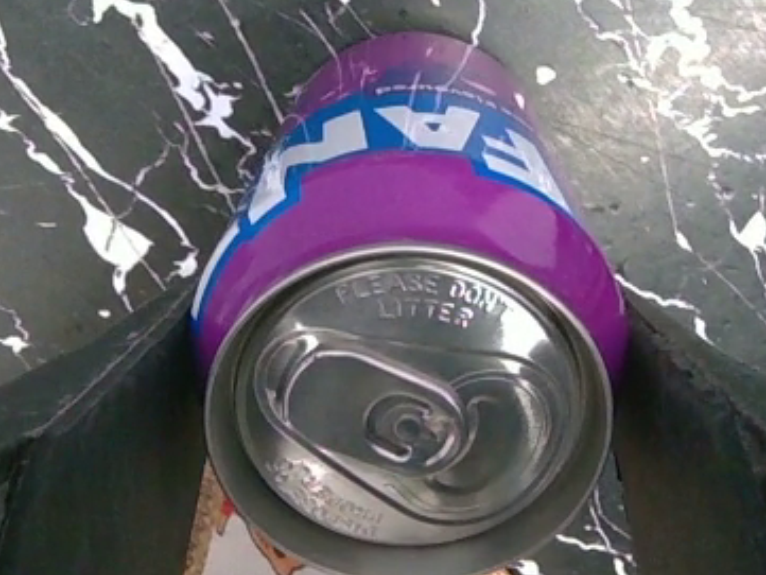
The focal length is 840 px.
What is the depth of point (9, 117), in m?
0.21
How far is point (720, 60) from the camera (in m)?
0.21
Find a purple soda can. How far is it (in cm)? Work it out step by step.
Position in the image: (410, 310)
Endpoints: (205, 420), (583, 227)
Size in pixels = sqrt((583 - 205)^2 + (420 - 227)^2) = 424 px
True size: about 5.9 cm
Distance from the camera = focal length * true size / size in pixels = 840 * 5.9 / 424 = 11.7 cm
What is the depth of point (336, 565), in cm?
12.1
